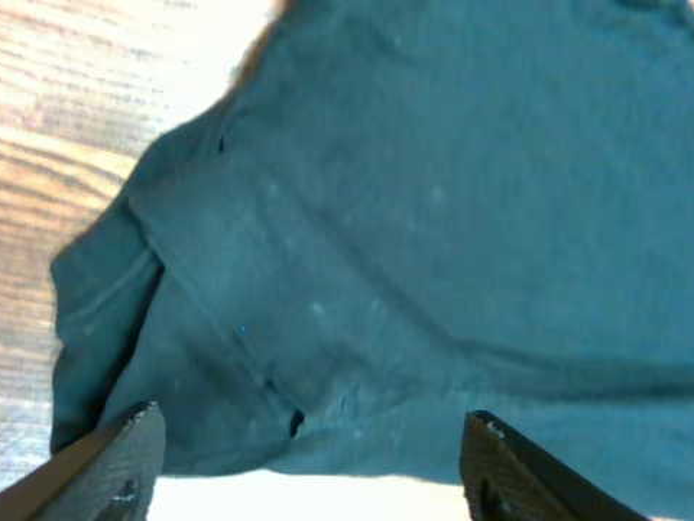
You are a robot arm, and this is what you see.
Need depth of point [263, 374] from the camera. Point [263, 374] sits about 19.2 centimeters away.
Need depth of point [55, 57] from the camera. 16.4 centimeters, roughly.
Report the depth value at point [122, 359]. I'd estimate 17.3 centimeters.
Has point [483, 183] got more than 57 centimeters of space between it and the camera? Nope.
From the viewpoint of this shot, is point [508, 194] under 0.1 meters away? Nope.
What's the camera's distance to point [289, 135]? About 19.9 centimeters from the camera.
